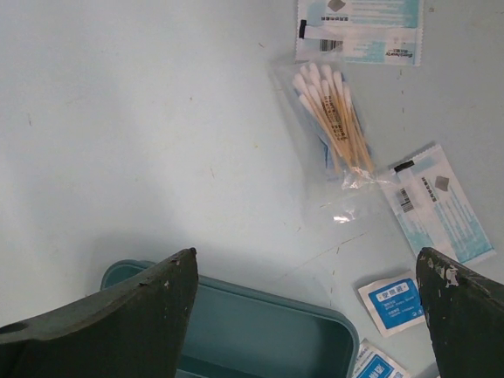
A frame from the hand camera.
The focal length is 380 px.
the plastic-wrapped white packet @ (390, 296) left/right of gripper - right
the teal divided tray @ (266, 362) lateral position vs fingertips - 35 mm to the left
the teal divided tray depth along approach from fingertips - 26 mm
